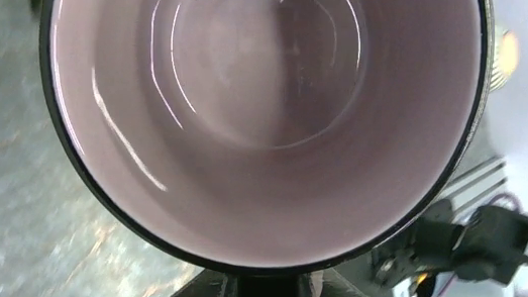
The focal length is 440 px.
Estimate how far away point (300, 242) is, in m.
0.10
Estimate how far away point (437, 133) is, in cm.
9.8
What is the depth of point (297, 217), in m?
0.11
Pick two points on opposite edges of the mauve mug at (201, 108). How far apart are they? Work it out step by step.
True span ≈ 8.7 cm
Edge pixels: (48, 108), (482, 108)
Span in pixels = 482 - 48 = 434 px
